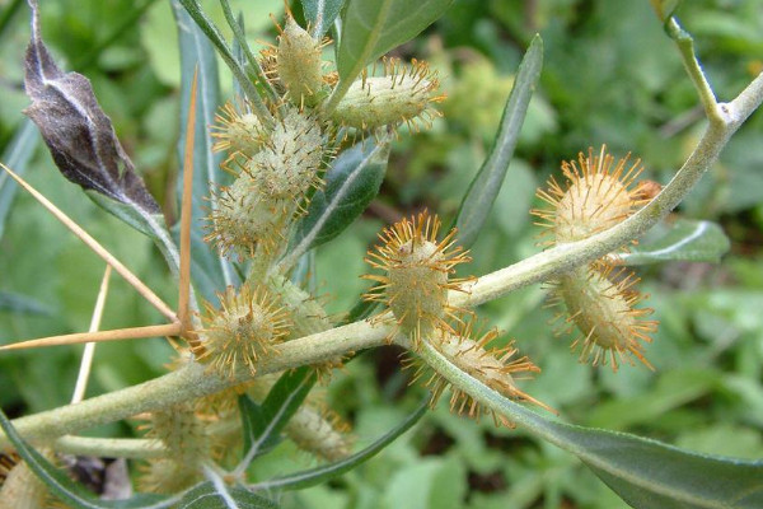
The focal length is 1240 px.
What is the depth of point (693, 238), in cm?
15.0
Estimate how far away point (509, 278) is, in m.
0.120
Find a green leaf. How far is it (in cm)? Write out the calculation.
Location: (500, 150)
Endpoints: (462, 244), (541, 38)
Apparent size = sqrt((541 - 462)^2 + (244 - 38)^2) = 221 px
True size ≈ 2.5 cm
Depth = focal length * true size / apparent size = 1240 * 2.5 / 221 = 14.0 cm
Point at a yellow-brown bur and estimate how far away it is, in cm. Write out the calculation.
Location: (476, 368)
Endpoints: (407, 360), (549, 409)
Apparent size = sqrt((549 - 407)^2 + (409 - 360)^2) = 150 px
True size ≈ 1.4 cm
Depth = focal length * true size / apparent size = 1240 * 1.4 / 150 = 11.6 cm
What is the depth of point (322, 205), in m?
0.134
